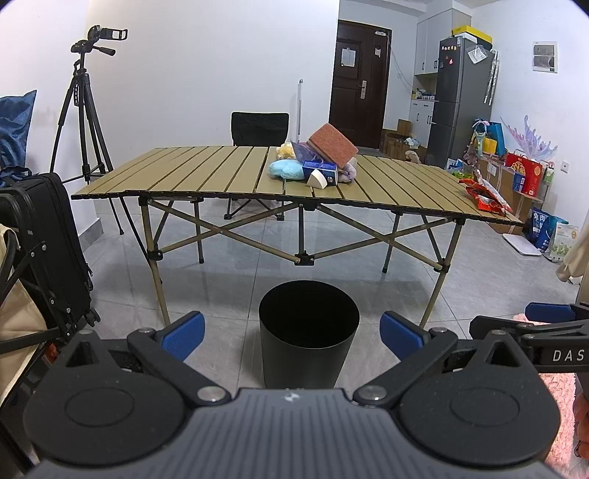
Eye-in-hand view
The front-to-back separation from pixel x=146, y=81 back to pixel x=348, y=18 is 150 centimeters.
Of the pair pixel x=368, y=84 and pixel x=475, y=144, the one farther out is pixel x=368, y=84.
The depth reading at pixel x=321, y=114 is 202 centimeters.
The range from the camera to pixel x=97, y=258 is 113 centimeters.
